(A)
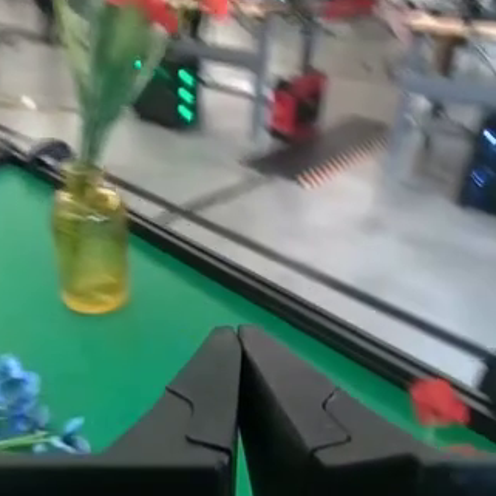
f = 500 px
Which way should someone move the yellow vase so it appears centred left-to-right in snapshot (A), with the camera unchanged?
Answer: Right
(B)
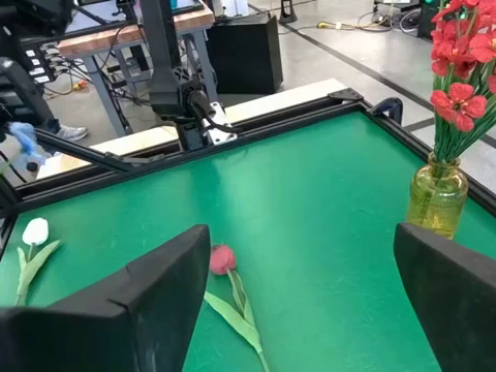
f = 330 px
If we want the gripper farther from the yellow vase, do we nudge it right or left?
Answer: Left
